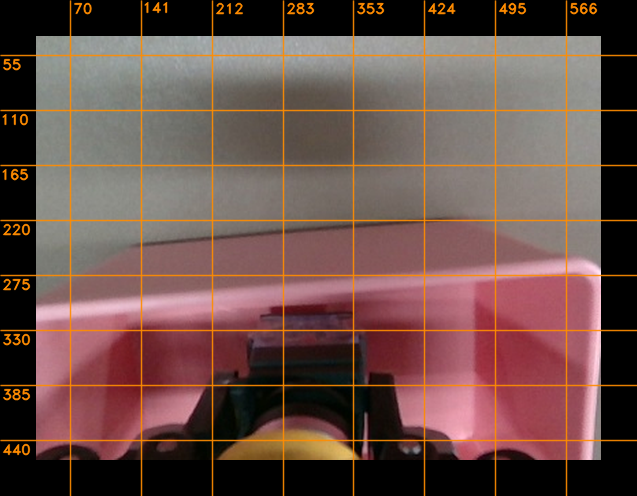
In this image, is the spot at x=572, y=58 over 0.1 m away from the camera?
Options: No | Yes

Yes

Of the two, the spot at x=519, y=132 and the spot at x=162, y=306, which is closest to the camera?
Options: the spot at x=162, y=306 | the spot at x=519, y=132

the spot at x=162, y=306

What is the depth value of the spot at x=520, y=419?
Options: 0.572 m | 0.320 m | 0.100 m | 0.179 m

0.179 m

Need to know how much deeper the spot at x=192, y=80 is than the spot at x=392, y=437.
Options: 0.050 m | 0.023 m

0.050 m

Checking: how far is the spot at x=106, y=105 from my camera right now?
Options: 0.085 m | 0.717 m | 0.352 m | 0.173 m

0.173 m

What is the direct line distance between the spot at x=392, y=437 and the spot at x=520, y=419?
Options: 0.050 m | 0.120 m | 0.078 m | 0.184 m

0.078 m

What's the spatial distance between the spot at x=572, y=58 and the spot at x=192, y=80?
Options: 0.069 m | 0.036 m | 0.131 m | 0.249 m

0.131 m

